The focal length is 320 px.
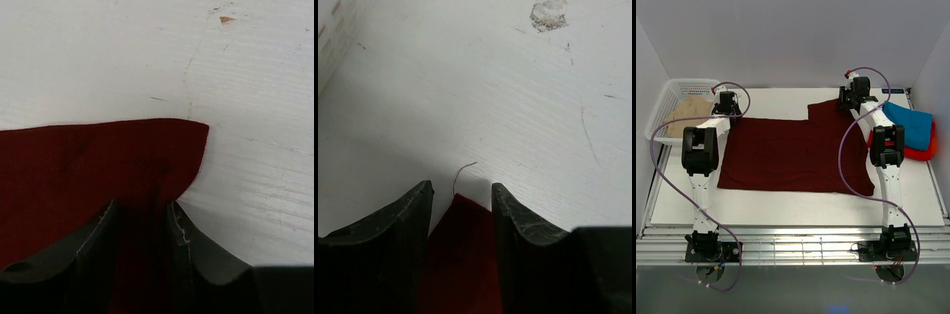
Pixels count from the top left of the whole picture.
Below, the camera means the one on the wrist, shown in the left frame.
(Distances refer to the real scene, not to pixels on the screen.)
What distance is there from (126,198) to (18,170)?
0.06m

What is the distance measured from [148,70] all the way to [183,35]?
0.02 metres

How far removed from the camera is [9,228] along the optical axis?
16.0 centimetres

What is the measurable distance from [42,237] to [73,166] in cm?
3.9

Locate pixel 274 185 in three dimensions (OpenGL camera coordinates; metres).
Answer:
(0.052, -0.013, -0.142)

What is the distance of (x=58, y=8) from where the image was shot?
0.547ft

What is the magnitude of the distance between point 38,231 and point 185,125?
3.47 inches

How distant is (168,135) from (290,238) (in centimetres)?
7.1

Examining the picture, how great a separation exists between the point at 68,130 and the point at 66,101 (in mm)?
15

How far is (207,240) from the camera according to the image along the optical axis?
0.320ft

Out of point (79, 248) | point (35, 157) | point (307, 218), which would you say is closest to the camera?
point (79, 248)

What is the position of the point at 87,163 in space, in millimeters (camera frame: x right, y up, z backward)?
(-34, -3, -157)

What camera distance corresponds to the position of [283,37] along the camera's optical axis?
14.7 centimetres

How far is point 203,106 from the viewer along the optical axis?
150 mm

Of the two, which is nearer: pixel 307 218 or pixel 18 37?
pixel 307 218

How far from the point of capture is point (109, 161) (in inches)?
6.09

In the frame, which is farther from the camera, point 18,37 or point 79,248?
point 18,37

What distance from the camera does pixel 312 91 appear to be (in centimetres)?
14.3

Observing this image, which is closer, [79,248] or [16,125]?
[79,248]

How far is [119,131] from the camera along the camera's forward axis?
15.4 cm

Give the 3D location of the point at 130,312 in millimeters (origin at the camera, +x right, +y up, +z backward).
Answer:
(-12, -71, -142)

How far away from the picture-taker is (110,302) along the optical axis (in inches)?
5.71

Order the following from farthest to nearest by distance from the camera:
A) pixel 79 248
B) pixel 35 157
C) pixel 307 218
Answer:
pixel 35 157
pixel 307 218
pixel 79 248
